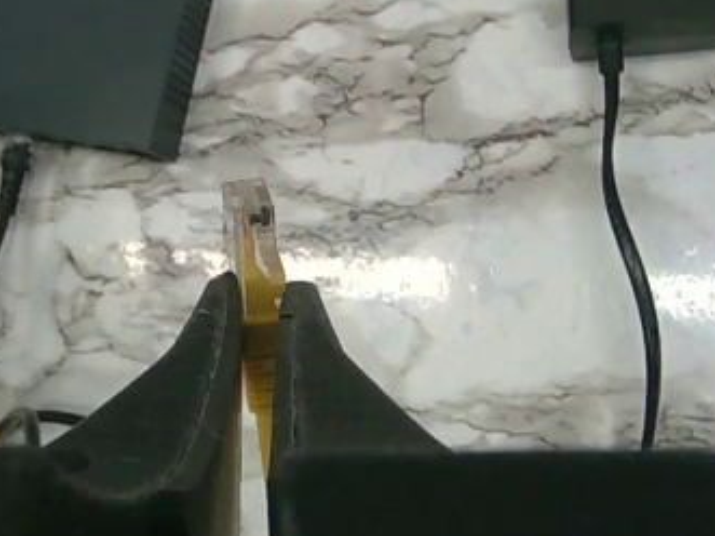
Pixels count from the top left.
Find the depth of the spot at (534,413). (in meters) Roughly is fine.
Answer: Close to 0.31 meters.
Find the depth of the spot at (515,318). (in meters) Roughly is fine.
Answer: Close to 0.32 meters.
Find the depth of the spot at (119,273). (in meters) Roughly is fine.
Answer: Close to 0.36 meters.
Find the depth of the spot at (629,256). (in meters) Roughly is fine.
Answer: Close to 0.28 meters.
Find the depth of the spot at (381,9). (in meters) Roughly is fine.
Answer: Close to 0.34 meters.
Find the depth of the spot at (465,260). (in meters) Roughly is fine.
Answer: Close to 0.32 meters.
